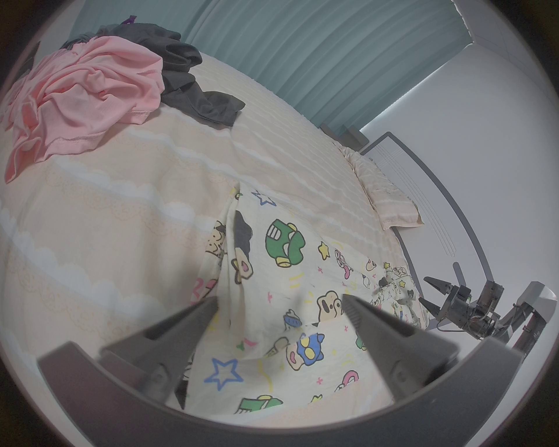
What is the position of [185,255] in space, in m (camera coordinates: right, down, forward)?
(-0.068, 0.023, 0.098)

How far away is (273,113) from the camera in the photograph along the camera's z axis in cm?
45.1

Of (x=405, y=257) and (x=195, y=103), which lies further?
(x=405, y=257)

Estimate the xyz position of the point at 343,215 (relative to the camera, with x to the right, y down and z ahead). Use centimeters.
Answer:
(14.8, -2.0, 33.1)

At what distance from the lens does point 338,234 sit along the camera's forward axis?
0.884ft

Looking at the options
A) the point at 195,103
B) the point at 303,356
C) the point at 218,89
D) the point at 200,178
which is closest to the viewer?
the point at 303,356

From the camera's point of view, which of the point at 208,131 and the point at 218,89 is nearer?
the point at 208,131

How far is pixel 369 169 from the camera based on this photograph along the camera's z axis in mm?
856

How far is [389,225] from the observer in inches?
26.17

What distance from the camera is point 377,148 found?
3.683ft

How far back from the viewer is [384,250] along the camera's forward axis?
450 millimetres

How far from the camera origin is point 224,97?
21.3 cm

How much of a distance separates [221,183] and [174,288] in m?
0.109

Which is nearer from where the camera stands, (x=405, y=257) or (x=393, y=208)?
(x=393, y=208)

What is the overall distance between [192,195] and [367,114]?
186.7cm

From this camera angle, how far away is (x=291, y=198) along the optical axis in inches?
8.81

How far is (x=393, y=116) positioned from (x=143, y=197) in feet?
6.020

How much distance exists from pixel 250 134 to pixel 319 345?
332mm

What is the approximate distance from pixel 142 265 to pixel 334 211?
1.041 ft

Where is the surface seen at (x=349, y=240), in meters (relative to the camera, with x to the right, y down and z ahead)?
(0.144, 0.034, 0.290)

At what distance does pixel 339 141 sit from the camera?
1374mm

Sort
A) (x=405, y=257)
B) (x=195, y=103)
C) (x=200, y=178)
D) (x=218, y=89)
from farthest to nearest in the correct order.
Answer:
(x=405, y=257) > (x=218, y=89) > (x=195, y=103) > (x=200, y=178)

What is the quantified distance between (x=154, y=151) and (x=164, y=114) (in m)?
0.088
